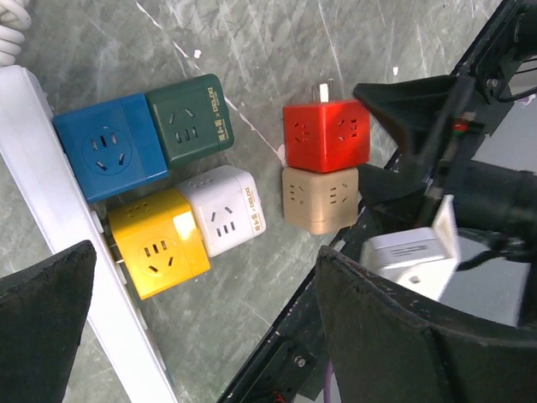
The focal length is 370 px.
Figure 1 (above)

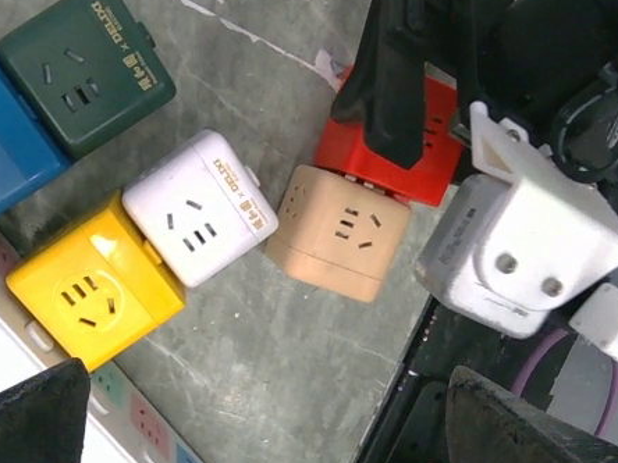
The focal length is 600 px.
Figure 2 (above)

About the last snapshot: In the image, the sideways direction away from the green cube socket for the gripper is right.
